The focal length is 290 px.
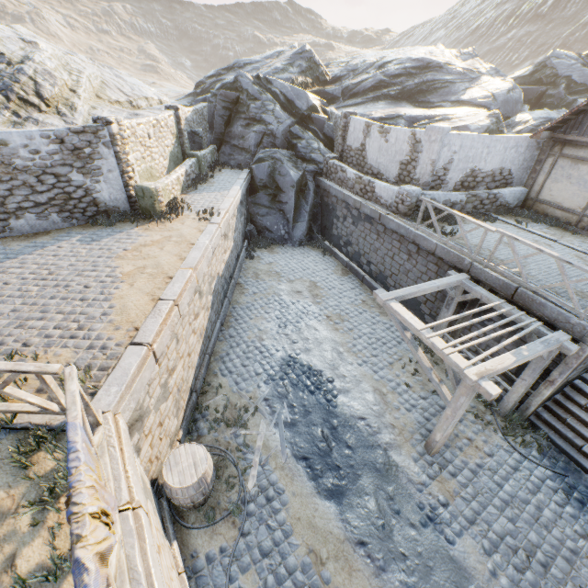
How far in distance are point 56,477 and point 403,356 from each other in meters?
9.46

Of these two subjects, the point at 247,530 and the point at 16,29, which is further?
the point at 16,29

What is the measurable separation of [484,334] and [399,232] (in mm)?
4973

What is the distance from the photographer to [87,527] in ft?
8.20

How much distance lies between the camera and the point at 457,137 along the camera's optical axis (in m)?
11.0

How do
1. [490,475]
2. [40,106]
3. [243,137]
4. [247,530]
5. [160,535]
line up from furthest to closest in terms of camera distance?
[243,137]
[40,106]
[490,475]
[247,530]
[160,535]

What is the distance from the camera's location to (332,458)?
7.38 m

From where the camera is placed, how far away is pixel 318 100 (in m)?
18.4

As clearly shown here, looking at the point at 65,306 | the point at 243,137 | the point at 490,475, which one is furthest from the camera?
the point at 243,137

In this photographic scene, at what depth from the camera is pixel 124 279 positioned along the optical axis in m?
7.67

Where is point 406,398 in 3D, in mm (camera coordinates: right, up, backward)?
(3406, -3156, -8898)

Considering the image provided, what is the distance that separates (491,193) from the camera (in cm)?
1230

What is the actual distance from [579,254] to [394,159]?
296 inches

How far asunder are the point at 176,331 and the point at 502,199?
45.5 feet

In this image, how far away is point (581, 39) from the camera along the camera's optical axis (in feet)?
207

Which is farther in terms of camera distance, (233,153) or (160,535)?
(233,153)

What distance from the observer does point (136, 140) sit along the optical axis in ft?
36.2

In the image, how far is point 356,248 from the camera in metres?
14.4

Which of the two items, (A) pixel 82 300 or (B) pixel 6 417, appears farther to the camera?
(A) pixel 82 300

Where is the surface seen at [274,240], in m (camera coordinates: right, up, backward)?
(-1.14, 3.10, -16.97)

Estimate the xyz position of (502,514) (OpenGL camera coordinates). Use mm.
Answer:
(4634, -4900, -6547)

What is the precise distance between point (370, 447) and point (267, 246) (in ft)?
38.7

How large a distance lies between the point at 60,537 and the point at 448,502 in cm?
731
